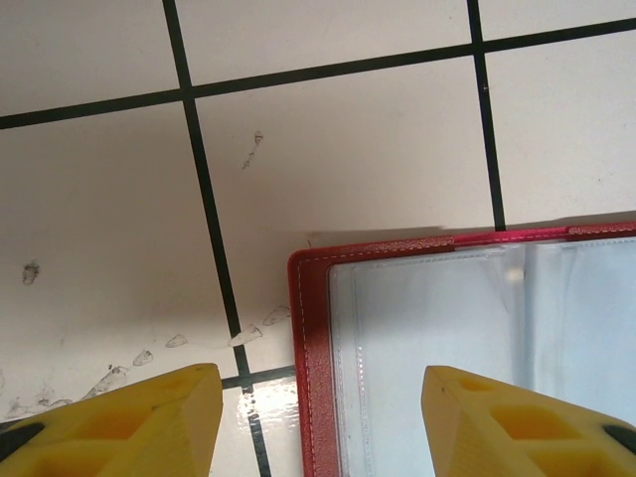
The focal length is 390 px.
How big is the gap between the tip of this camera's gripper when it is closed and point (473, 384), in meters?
0.034

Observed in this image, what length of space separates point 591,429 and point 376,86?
0.111 metres

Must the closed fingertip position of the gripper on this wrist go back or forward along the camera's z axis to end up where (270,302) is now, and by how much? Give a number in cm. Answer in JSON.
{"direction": "forward", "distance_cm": 4.4}

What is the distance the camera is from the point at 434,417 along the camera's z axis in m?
0.084

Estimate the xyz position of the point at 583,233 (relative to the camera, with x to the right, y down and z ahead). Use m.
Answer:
(0.097, -0.003, 0.141)

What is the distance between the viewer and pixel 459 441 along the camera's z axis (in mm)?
70

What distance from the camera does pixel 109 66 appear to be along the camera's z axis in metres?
0.126

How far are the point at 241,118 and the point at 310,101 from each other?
0.024m

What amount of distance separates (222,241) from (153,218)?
0.079 ft

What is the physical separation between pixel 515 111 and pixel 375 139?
51 millimetres

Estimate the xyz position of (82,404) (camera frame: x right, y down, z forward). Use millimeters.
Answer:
(-42, 29, 70)

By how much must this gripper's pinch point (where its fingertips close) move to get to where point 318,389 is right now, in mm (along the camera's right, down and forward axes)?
(-1, 19, 47)

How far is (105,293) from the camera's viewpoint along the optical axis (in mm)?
133

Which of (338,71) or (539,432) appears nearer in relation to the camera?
(539,432)

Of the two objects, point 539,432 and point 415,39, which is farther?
point 415,39

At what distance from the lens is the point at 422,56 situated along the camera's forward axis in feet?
0.436

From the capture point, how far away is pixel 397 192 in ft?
0.449

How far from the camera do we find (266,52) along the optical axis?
12.9cm

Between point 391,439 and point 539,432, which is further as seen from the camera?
point 391,439

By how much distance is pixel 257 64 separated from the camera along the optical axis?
5.08 inches

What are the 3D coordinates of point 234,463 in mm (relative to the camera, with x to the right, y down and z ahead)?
(-30, 81, 143)

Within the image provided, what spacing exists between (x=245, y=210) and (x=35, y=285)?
75 mm

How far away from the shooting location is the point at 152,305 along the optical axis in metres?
0.134

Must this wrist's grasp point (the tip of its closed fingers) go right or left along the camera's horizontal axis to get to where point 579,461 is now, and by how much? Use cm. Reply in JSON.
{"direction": "right", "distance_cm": 3.7}

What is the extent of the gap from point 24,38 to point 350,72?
10.4 centimetres
